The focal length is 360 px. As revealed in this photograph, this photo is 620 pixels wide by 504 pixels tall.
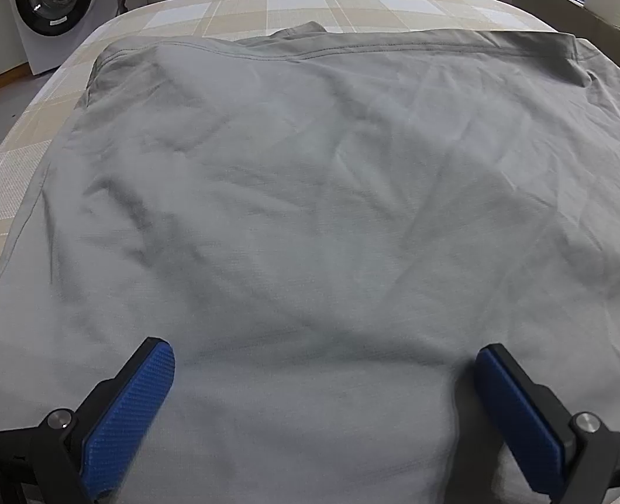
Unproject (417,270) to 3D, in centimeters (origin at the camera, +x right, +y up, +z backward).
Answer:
(4.2, -0.7, -13.7)

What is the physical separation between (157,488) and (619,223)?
0.255 meters

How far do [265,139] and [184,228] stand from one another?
0.067 m

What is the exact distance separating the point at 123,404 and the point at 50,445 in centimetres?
2.5

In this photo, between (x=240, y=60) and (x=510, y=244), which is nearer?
(x=510, y=244)

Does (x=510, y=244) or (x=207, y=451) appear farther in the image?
(x=510, y=244)

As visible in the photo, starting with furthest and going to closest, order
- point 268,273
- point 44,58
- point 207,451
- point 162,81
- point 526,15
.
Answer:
point 44,58 > point 526,15 > point 162,81 > point 268,273 > point 207,451

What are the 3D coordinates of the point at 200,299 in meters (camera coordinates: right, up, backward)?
(-0.041, -0.018, -0.130)

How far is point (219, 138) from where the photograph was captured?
185 millimetres

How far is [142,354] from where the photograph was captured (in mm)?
97

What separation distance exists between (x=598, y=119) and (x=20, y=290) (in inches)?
16.43

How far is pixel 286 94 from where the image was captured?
0.211 meters

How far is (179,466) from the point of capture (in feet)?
0.309

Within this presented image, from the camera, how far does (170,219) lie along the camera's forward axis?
152 mm

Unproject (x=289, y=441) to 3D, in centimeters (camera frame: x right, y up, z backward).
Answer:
(-0.7, -5.9, -10.1)

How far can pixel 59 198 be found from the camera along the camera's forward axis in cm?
15.9

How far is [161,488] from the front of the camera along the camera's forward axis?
0.293 ft

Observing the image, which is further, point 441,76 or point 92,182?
point 441,76

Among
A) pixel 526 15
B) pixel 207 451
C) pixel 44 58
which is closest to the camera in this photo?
pixel 207 451

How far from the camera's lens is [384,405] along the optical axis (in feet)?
0.351

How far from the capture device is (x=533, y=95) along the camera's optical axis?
0.231 m

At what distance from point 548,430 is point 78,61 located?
0.471 m

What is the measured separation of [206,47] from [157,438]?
0.263m
